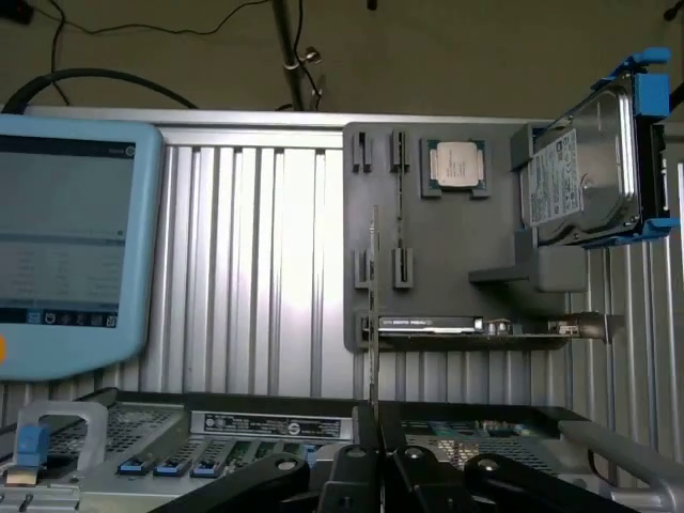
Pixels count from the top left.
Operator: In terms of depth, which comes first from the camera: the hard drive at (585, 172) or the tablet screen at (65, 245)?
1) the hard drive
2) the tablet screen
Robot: 1)
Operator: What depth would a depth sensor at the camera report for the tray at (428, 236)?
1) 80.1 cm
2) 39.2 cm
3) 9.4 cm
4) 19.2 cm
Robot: 2)
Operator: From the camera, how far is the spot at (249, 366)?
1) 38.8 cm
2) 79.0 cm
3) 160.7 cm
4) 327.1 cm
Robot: 1)
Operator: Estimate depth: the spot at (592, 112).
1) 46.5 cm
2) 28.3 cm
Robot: 2)
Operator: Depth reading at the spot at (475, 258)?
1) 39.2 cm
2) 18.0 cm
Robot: 1)
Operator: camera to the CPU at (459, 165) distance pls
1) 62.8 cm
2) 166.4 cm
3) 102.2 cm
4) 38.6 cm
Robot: 4)
